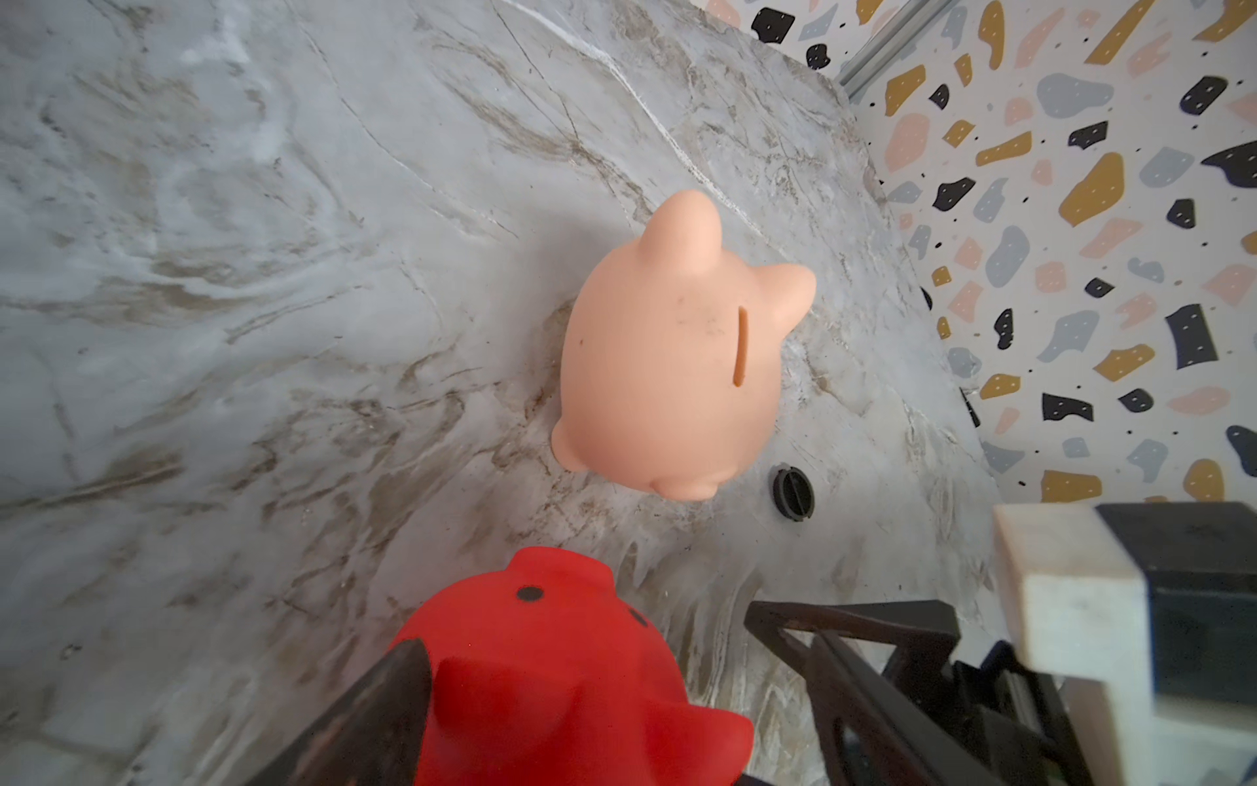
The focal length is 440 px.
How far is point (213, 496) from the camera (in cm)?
15.3
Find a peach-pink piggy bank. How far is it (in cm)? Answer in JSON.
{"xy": [683, 320], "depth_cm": 16.4}
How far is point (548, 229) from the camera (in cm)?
26.3
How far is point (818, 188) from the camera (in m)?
0.47
